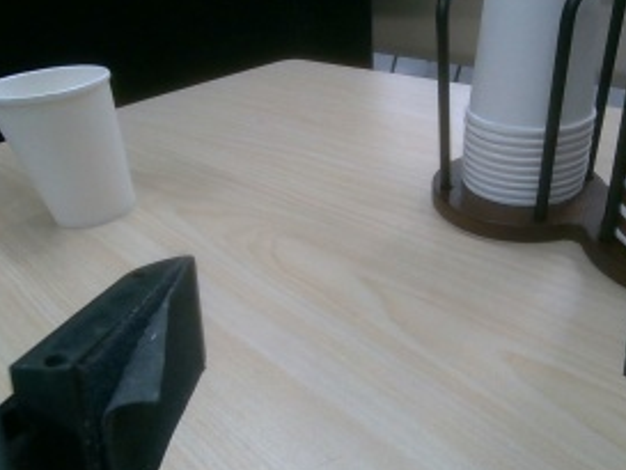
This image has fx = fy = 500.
The distance from the surface at (583,218) to the surface at (161,5) is 1.041 metres.
The estimated depth of the surface at (496,432) from the camera is 0.174 metres.
As the crow flies, the surface at (150,51) to the surface at (92,74) is 0.827 metres.
The distance from the camera to the surface at (150,51) is 1.095 metres.
In camera coordinates, the surface at (92,74) has a depth of 0.343 metres.
